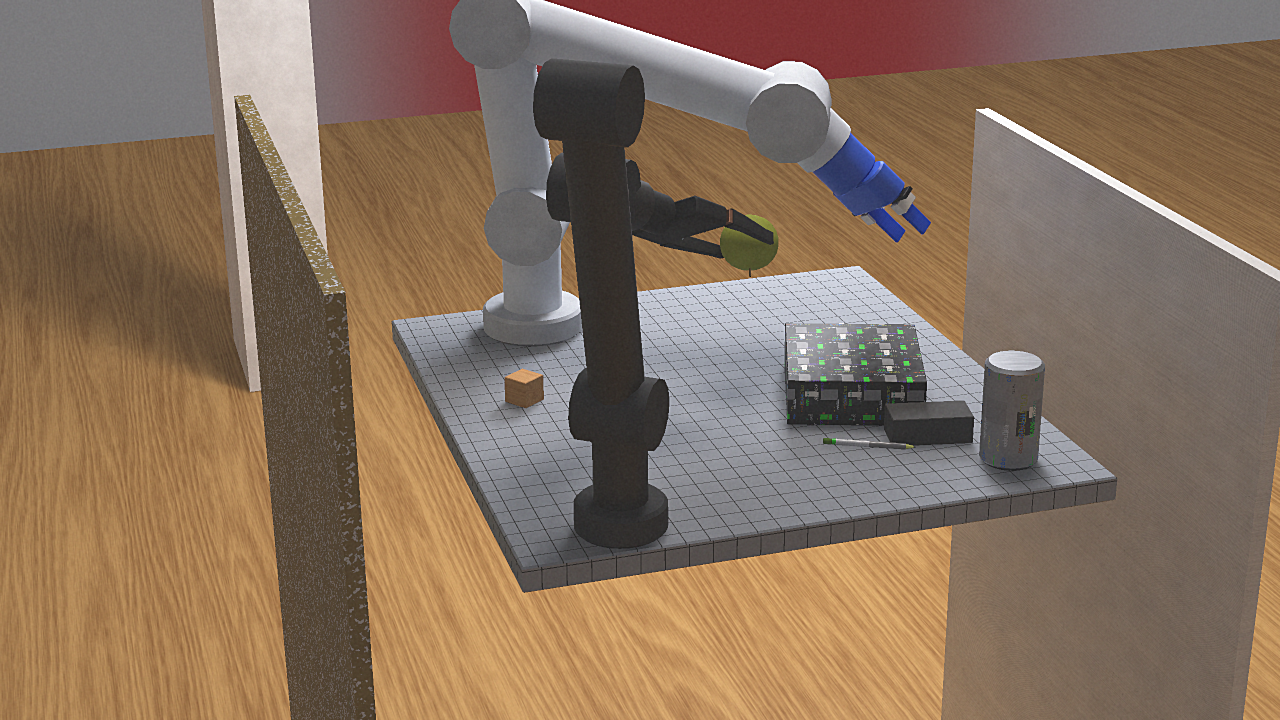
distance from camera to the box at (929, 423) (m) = 2.26
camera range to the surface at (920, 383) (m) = 2.30
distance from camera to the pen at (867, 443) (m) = 2.27
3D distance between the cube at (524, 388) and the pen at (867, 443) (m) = 0.42
